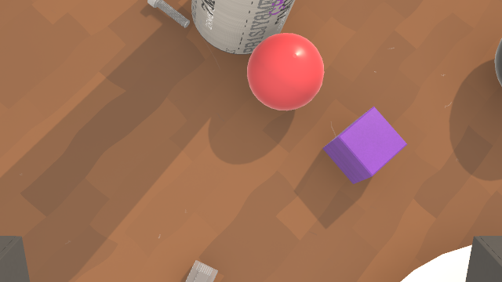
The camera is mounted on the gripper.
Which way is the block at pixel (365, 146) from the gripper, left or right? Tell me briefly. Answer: Right for the block at pixel (365, 146).
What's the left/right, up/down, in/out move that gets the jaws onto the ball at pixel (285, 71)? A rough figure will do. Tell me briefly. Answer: 2 cm to the right, 3 cm up and 12 cm forward in the gripper frame.
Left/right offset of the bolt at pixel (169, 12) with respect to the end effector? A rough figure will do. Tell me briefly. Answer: Approximately 4 cm to the left.
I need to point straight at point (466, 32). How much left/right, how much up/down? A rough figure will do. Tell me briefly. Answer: 14 cm to the right and 4 cm up, roughly.
